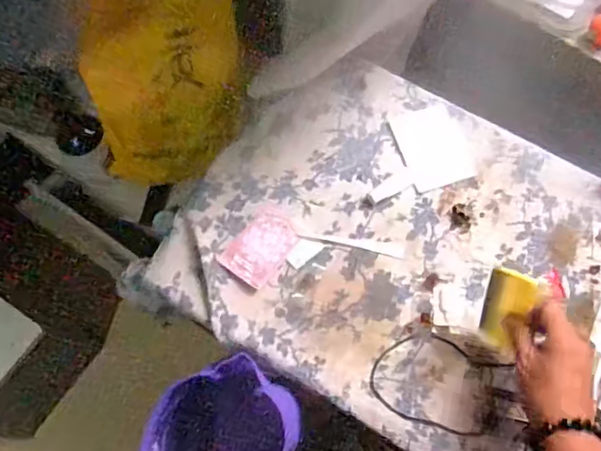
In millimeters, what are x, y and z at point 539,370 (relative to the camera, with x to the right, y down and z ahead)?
(219, 133, 494)

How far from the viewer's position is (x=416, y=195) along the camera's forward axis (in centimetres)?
67.5

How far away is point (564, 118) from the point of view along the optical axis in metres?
0.71

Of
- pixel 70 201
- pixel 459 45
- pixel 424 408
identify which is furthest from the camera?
pixel 70 201

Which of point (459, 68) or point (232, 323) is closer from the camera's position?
point (232, 323)

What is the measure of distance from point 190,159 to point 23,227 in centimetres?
56.1

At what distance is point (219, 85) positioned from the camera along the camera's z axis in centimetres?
96.1

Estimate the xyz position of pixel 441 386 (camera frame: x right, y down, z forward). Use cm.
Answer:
(15.2, 17.3, 59.5)

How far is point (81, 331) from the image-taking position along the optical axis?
1416mm

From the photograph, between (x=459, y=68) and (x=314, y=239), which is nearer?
(x=314, y=239)

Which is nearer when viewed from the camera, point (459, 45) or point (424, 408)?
point (424, 408)

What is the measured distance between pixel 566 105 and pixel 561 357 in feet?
1.23

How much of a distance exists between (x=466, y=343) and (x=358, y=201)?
20.6 cm

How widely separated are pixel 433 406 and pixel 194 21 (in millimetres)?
710

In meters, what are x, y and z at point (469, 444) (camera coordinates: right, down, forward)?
(0.176, 0.228, 0.575)

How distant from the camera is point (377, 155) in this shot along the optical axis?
27.38 inches

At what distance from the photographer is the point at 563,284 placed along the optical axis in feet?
2.03

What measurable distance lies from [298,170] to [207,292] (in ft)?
0.60

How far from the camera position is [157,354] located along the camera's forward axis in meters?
1.46

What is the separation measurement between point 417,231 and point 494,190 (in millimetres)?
110

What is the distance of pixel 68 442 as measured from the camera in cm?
140.5

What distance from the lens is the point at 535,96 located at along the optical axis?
72.7 cm

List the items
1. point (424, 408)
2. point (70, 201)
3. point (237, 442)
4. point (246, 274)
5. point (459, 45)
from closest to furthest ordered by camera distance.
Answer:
point (237, 442), point (424, 408), point (246, 274), point (459, 45), point (70, 201)
